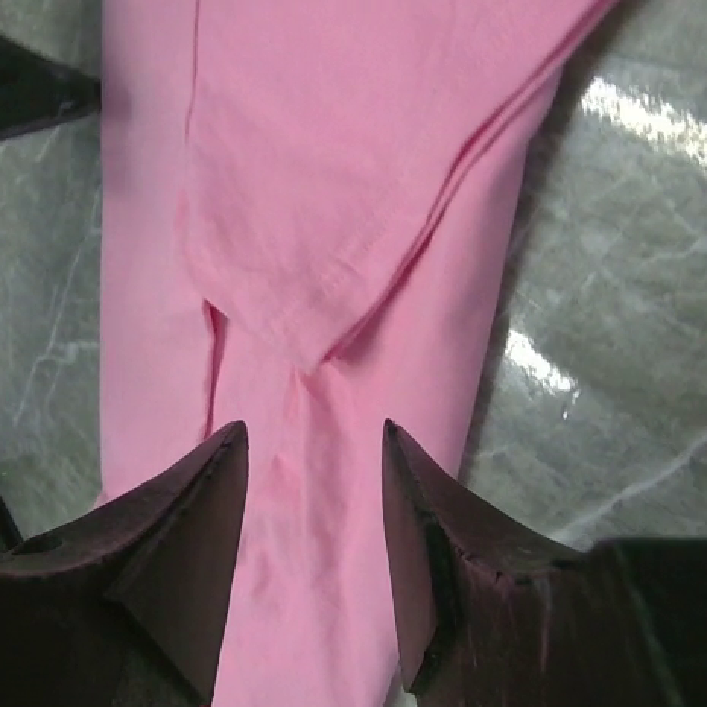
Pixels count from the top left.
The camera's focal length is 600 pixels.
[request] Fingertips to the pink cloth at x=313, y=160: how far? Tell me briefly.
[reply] It measures 113 millimeters.
